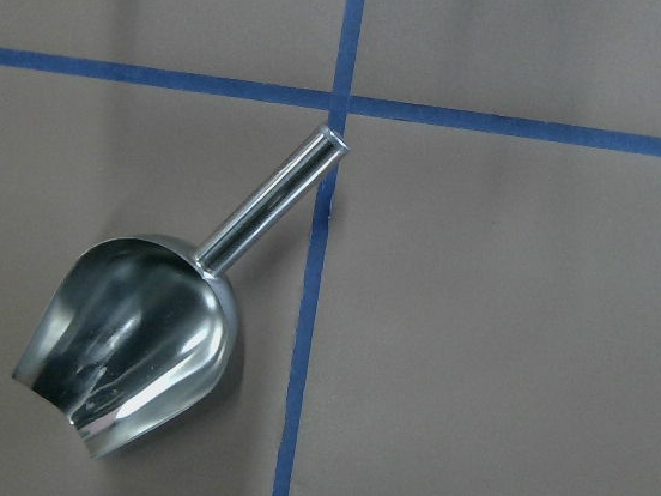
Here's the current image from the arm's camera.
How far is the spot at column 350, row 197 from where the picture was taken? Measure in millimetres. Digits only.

314

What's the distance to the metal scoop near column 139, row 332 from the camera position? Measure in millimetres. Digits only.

306

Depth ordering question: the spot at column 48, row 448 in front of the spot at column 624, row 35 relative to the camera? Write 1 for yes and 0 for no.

0

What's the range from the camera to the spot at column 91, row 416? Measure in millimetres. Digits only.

317

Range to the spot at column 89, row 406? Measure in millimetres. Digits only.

316

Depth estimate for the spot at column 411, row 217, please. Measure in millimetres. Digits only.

313

